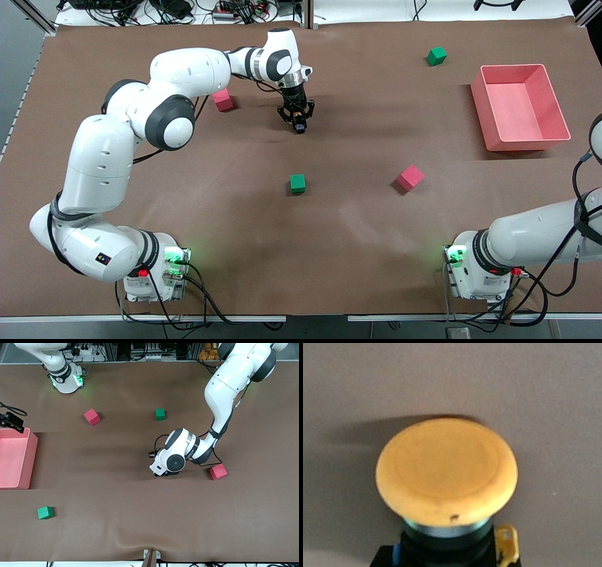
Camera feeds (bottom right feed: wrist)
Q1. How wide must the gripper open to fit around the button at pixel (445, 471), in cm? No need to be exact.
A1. 4 cm

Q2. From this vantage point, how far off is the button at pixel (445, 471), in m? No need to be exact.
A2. 0.11 m

